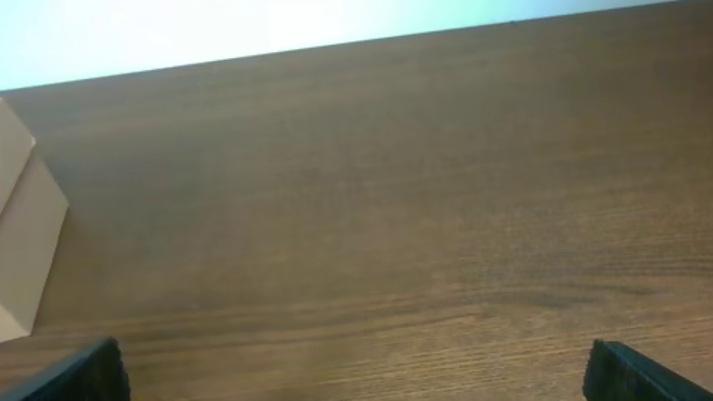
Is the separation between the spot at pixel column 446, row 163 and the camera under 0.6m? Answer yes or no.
Yes.

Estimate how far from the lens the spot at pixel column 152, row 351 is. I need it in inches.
11

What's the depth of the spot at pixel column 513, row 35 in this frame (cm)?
57

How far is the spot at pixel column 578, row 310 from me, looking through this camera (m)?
0.28

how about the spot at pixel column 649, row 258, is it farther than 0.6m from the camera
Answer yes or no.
No.

